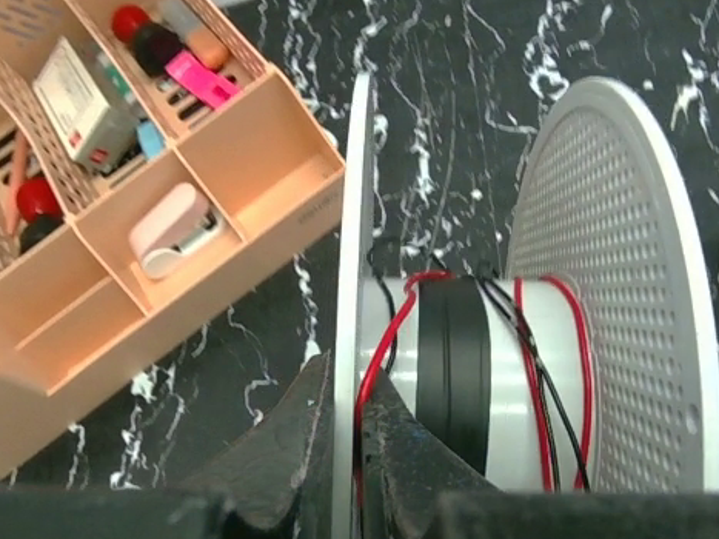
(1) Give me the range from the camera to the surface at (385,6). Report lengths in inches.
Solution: 21.9 in or so.
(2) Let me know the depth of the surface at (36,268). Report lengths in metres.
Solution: The surface at (36,268) sits about 0.421 m away.
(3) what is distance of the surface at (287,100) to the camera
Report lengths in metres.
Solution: Estimated at 0.445 m.
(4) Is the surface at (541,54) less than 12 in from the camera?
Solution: no
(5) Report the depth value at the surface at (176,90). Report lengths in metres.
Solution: Approximately 0.573 m.
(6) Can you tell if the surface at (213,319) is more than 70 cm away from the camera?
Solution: no
